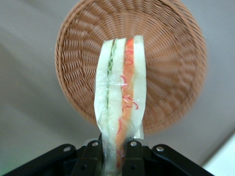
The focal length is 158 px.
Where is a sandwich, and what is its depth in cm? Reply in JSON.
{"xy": [120, 103], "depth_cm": 15.2}
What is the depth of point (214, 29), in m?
0.31
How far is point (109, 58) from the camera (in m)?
0.18
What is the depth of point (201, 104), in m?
0.35
